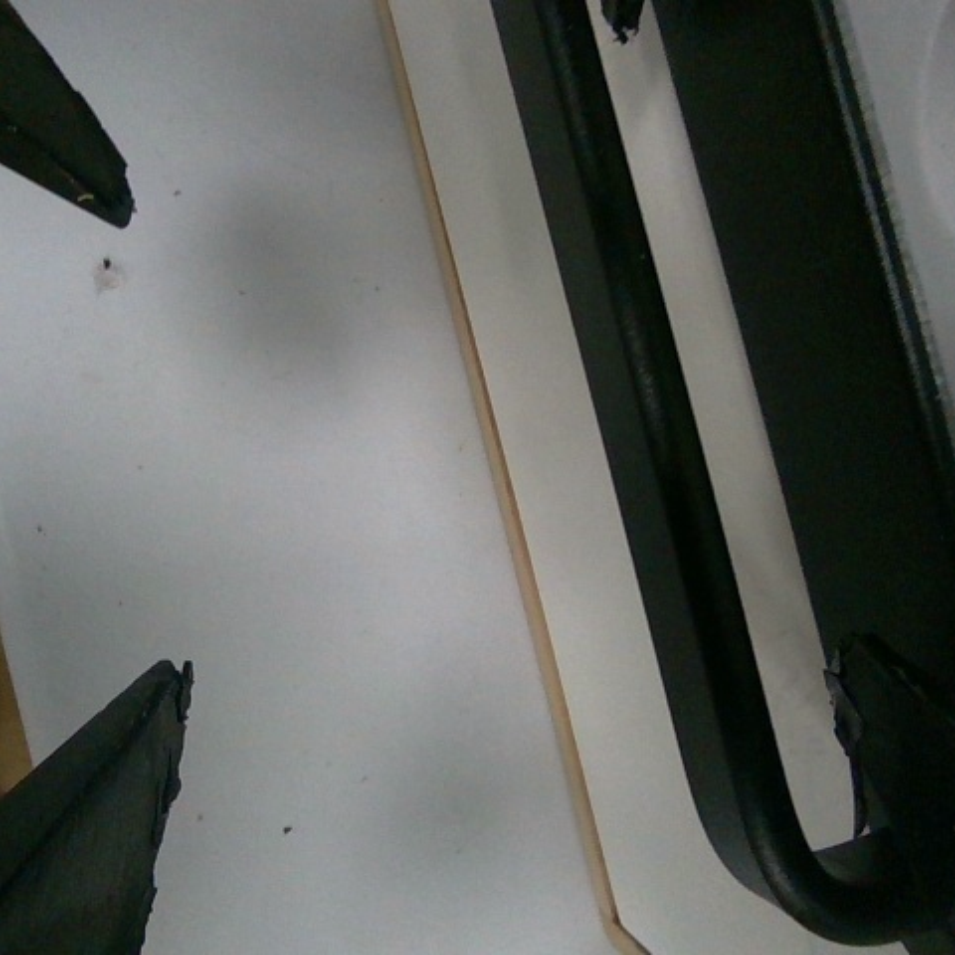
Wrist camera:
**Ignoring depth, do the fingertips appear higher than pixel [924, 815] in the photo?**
Yes.

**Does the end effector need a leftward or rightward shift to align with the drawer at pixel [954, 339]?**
Right.

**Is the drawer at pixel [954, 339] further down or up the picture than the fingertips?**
Up.

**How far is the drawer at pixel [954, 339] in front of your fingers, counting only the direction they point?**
11 millimeters.

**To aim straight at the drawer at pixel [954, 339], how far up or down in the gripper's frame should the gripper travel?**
39 millimeters up.

